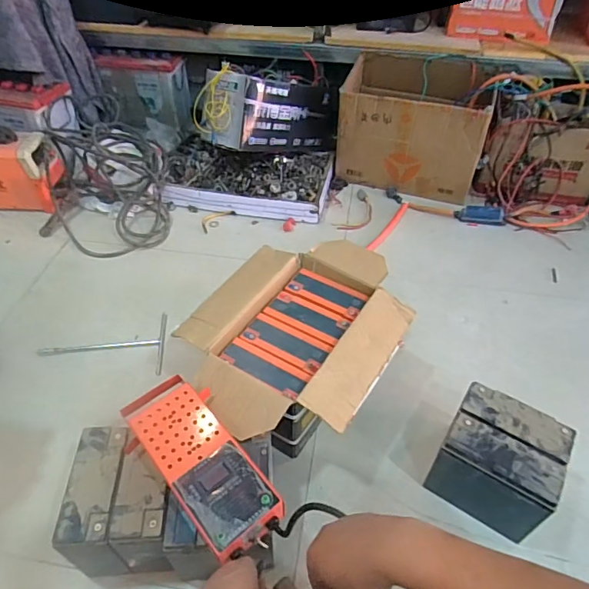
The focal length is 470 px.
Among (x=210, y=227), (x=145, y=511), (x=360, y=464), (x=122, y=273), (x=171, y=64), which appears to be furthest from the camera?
(x=171, y=64)

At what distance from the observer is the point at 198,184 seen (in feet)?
4.762

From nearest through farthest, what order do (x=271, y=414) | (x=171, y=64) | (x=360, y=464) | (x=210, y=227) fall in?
(x=271, y=414)
(x=360, y=464)
(x=210, y=227)
(x=171, y=64)

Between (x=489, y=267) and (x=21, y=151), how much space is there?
4.393 feet

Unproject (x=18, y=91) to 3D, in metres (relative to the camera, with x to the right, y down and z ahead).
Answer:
(-0.803, -0.590, 1.359)

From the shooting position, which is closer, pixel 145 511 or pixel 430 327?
pixel 145 511

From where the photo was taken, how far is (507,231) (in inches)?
55.02

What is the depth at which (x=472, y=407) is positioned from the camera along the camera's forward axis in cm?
80.5

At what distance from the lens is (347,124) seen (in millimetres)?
1368

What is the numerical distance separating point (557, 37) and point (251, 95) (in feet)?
3.019

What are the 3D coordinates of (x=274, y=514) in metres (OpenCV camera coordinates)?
(-0.027, 0.304, 0.645)

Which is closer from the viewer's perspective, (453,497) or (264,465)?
(264,465)

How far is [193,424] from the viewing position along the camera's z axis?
715mm

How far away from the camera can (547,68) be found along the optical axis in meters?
1.352

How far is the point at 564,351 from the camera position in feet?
3.654

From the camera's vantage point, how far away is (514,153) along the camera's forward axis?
4.421 ft

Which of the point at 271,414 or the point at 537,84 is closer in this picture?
the point at 271,414

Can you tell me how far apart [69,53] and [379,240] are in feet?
3.624

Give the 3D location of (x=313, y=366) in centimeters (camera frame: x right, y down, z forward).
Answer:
(3.4, 13.1, 85.1)

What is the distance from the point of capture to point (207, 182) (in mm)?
1453

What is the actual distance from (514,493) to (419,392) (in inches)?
12.05

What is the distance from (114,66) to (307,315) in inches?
47.16

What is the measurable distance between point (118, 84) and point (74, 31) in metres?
0.198
